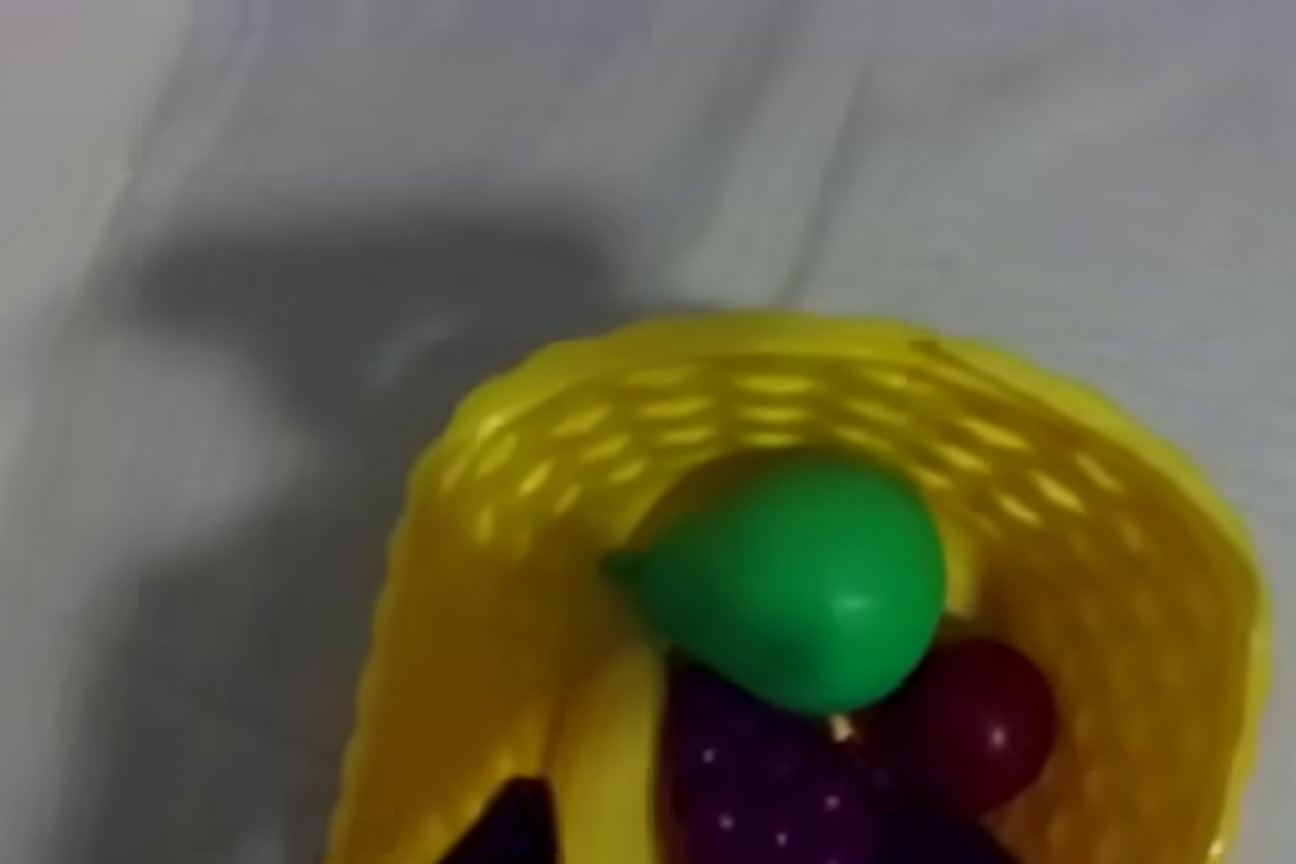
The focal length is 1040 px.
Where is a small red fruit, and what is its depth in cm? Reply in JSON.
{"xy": [982, 721], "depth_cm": 27.3}
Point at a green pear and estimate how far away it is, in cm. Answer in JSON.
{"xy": [806, 574], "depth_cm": 26.3}
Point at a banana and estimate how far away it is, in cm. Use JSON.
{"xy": [606, 828], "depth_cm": 28.6}
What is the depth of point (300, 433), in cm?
33.0
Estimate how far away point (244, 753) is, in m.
0.323
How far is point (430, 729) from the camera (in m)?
0.237
